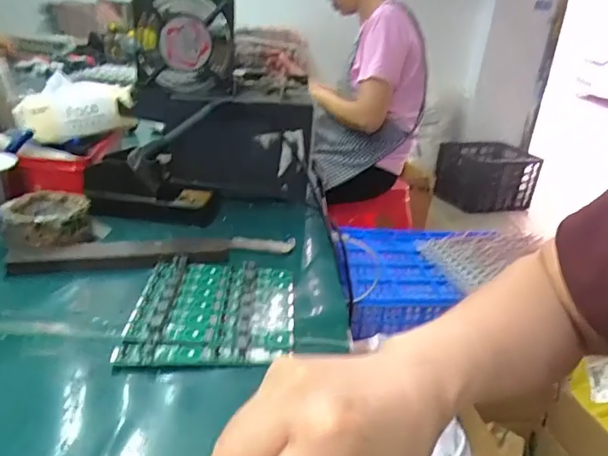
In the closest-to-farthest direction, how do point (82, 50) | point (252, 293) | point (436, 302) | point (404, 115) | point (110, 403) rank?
point (110, 403)
point (252, 293)
point (436, 302)
point (404, 115)
point (82, 50)

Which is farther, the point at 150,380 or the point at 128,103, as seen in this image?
the point at 128,103

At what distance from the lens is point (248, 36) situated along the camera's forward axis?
7.546 ft

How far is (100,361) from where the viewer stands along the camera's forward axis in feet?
1.224

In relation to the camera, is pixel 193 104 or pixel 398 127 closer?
pixel 193 104

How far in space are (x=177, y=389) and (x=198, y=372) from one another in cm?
2.5

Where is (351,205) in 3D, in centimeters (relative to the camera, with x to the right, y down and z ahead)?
(15.1, -7.1, 162.7)

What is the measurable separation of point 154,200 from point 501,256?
0.987m

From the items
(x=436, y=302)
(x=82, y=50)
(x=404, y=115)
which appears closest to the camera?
(x=436, y=302)

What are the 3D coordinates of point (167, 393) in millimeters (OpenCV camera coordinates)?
(-96, 116, 354)

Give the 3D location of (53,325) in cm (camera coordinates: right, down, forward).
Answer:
(-20.5, 8.0, 41.0)

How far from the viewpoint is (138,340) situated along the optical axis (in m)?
0.393

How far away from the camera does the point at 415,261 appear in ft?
4.298

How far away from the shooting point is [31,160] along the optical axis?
1.974 ft

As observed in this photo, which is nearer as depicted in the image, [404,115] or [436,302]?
[436,302]

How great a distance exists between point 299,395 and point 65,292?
12.71 inches

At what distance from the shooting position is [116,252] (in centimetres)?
50.9

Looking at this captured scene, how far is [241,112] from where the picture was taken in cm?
61.9

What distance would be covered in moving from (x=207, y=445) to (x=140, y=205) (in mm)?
352

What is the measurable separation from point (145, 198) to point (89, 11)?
144.7 centimetres

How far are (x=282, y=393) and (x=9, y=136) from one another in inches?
21.53

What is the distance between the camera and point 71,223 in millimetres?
501

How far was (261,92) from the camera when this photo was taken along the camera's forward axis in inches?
27.07
